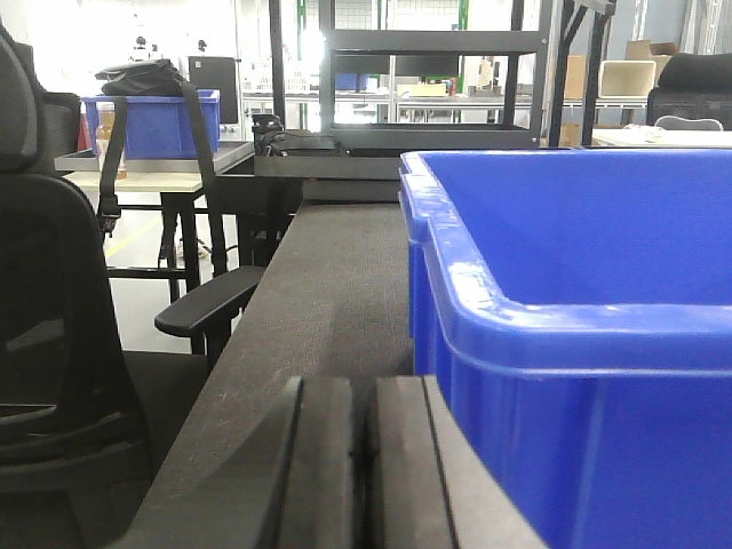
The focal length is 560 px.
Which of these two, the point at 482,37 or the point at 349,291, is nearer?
the point at 349,291

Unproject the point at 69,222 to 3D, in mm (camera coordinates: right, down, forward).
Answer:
(-343, -33, 692)

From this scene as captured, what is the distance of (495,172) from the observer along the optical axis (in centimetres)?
47.3

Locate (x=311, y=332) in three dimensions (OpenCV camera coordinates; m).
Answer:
(-0.040, 0.082, 0.559)

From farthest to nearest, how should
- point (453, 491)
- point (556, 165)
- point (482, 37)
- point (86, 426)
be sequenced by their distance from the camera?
point (482, 37), point (86, 426), point (556, 165), point (453, 491)

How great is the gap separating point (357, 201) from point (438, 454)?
1.00 metres

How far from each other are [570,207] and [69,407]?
69.5 centimetres

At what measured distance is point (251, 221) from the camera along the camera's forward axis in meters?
1.59

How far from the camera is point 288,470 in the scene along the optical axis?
3.01 inches

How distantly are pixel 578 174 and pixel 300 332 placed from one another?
29.3 centimetres

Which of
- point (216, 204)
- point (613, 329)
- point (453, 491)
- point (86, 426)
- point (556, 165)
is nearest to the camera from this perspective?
point (453, 491)

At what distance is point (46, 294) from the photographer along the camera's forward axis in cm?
74.6

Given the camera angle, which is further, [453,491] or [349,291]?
[349,291]

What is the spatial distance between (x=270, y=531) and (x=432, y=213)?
232mm

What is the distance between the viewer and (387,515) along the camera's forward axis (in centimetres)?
6.9

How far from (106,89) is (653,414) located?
1625 millimetres

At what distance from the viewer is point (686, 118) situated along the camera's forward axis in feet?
10.06

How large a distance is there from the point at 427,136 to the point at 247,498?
5.738 feet

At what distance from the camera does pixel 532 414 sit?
0.18m

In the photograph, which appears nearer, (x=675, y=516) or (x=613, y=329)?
(x=613, y=329)

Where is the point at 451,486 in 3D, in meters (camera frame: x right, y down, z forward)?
(0.013, 0.031, 0.073)

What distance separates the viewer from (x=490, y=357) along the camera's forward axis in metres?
0.17

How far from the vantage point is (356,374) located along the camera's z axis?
0.48 metres
